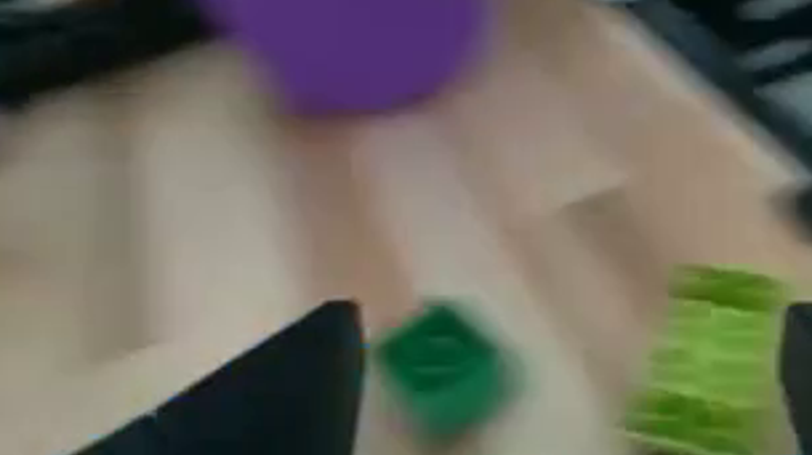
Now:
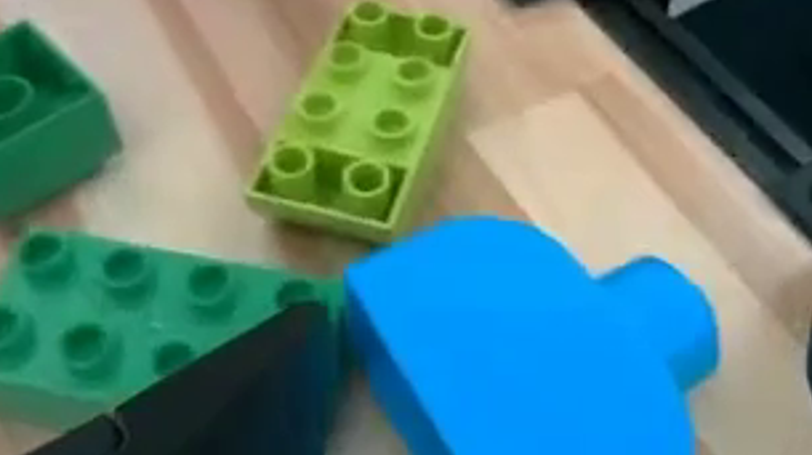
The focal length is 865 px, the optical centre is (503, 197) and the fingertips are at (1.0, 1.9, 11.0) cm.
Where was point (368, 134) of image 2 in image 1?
[714, 379]
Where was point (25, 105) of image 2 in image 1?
[454, 361]
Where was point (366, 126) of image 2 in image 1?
[711, 372]
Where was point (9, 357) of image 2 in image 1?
out of view
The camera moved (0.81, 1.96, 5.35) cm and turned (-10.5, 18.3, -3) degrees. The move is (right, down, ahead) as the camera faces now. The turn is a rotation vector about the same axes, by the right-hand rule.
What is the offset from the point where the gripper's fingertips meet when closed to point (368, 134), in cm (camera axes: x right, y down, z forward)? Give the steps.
Match in image 1: (714, 379)
Lens distortion: small
Corrected for the turn = (714, 379) rotated by (10.5, -18.3, 3) degrees = (426, 217)
Shift in y = 217 − 134 = 83 px
Pixels from centre = 217 − 197 = 20 px
Depth = (focal length × move down − pixels from centre × move ahead) / shift = (865 × 1.96 − 20 × 5.35) / 83 = (1695.4 − 107) / 83 = 1588.4 / 83 = 19.1 cm
Right of the camera = (x − centre x) × depth / focal length = (368 − 503) × 19.1 / 865 = -3.0 cm
Down from the camera = (y − centre y) × depth / focal length = (134 − 197) × 19.1 / 865 = -1.4 cm
From the fingertips = (right, down, depth) − fingertips = (-3.0, -1.4, 19.1) − (1.0, 1.9, 11.0) = (-4.0, -3.3, 8.1) cm
If I closed now, would that point be between the fingertips? no
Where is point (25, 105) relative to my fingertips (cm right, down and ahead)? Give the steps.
Match in image 1: (454, 361)
Lens distortion: small
Corrected for the turn = (454, 361) rotated by (10.5, -18.3, 3) degrees = (159, 195)
Shift in x = 159 − 25 = 134 px
Pixels from centre = 159 − 503 = -344 px
Depth = (focal length × move right − pixels from centre × move ahead) / shift = (865 × 0.81 − (-344) × 5.35) / 134 = (700.65 − (-1840.4)) / 134 = 2541.05 / 134 = 19.0 cm
Right of the camera = (x − centre x) × depth / focal length = (25 − 503) × 19.0 / 865 = -10.5 cm
Down from the camera = (y − centre y) × depth / focal length = (105 − 197) × 19.0 / 865 = -2.0 cm
From the fingertips = (right, down, depth) − fingertips = (-10.5, -2.0, 19.0) − (1.0, 1.9, 11.0) = (-11.5, -3.9, 8.0) cm
If I closed now, would that point be between the fingertips? no
